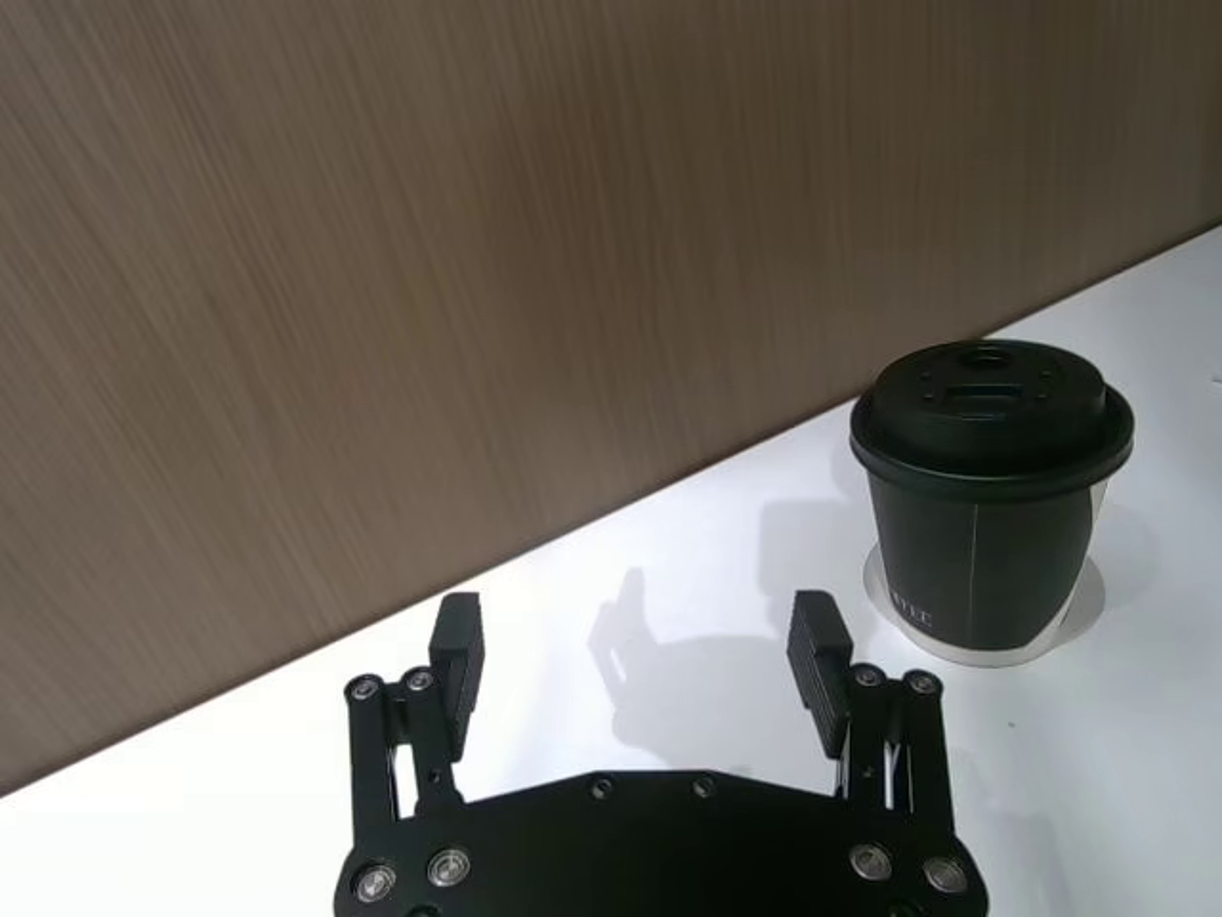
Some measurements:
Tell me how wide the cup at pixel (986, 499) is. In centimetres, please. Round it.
Close to 9 cm.
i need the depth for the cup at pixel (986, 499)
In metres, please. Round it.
0.23 m or so.
